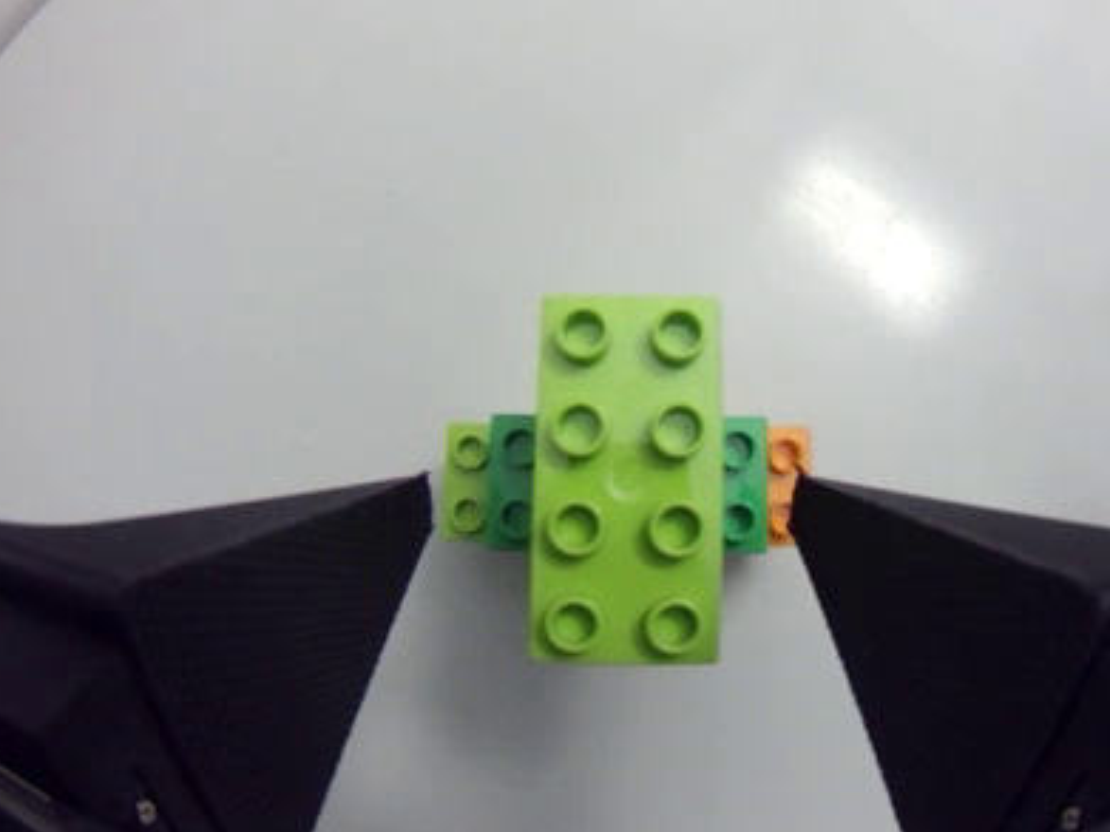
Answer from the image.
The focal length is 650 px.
object width the lime-green brick (centimetres) ... 3
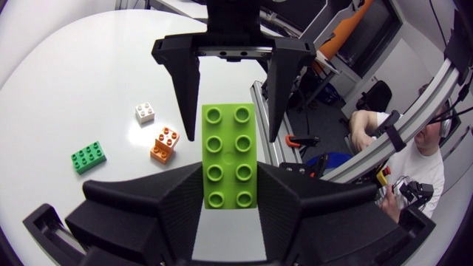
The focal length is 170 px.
object width the long lime brick @ (229, 157) (centimetres) ... 3
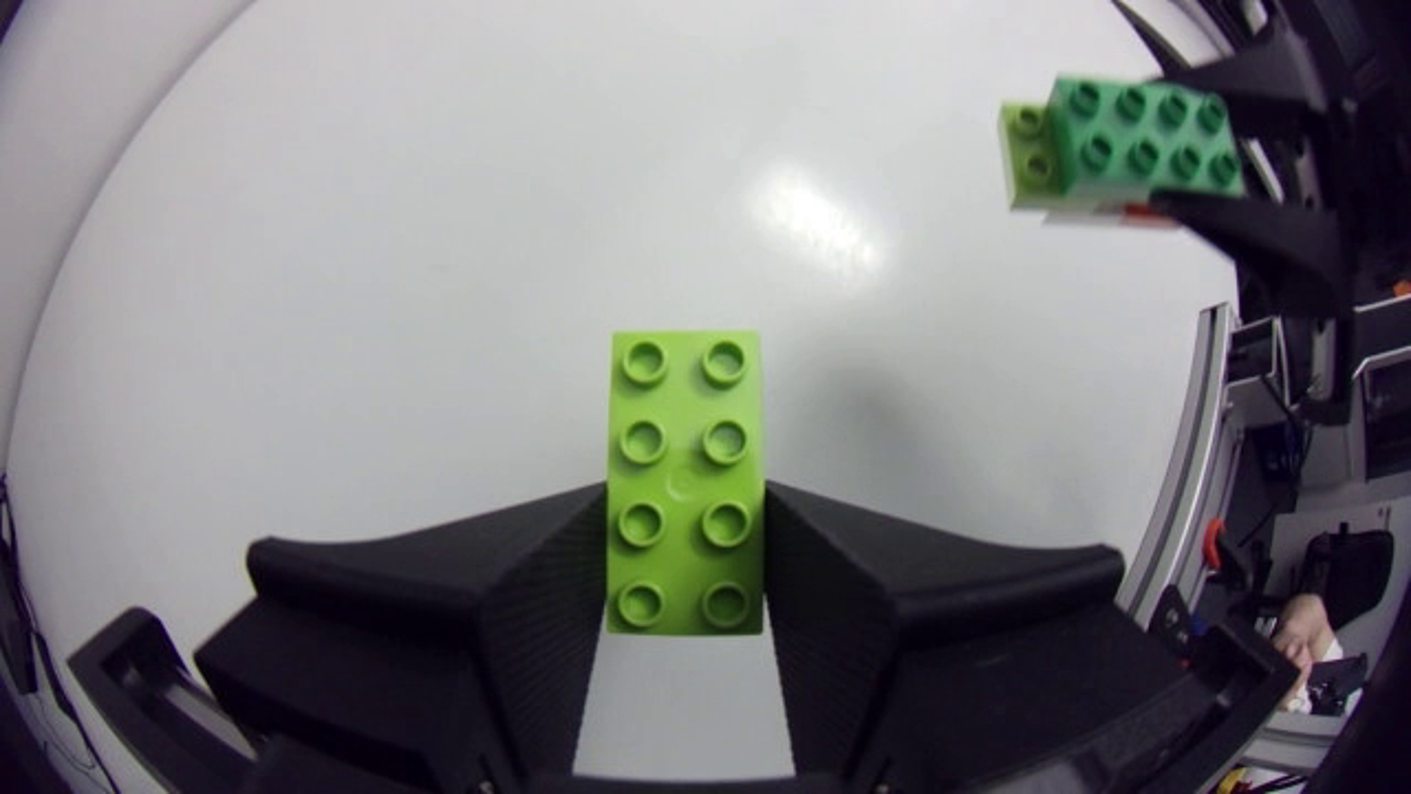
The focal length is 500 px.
object width the lime brick (centimetres) ... 3
